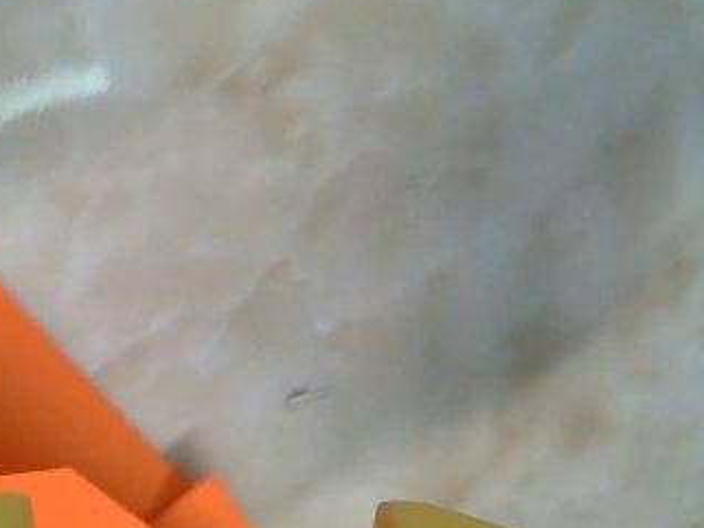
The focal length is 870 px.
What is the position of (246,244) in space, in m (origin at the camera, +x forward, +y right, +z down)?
(0.172, -0.021, -0.004)

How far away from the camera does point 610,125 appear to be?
269 mm

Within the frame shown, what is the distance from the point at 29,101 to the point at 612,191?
7.45 inches

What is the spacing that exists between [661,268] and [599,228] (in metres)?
0.042

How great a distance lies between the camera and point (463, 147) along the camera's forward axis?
219mm

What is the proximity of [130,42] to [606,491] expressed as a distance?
0.692 feet

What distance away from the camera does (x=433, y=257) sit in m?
0.215

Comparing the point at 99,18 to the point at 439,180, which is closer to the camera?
the point at 99,18

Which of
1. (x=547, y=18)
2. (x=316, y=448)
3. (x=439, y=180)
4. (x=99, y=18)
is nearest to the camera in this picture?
(x=99, y=18)

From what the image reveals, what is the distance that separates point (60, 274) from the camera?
14.2 cm

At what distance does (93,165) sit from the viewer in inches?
5.71

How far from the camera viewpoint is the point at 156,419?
16.0cm

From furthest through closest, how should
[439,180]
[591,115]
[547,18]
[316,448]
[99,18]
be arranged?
1. [591,115]
2. [547,18]
3. [439,180]
4. [316,448]
5. [99,18]

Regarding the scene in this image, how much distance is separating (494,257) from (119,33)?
0.122m

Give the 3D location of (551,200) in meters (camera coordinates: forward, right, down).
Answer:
(0.249, 0.054, -0.018)

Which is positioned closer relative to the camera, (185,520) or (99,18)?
(99,18)

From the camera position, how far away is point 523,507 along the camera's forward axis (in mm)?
254

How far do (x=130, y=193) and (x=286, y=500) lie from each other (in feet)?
0.252

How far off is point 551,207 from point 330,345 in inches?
3.50

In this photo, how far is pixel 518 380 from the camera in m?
0.246

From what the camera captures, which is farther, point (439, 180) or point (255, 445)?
point (439, 180)

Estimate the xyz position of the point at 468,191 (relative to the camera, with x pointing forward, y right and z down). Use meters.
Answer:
(0.222, 0.028, -0.018)

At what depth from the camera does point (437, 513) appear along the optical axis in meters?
0.090
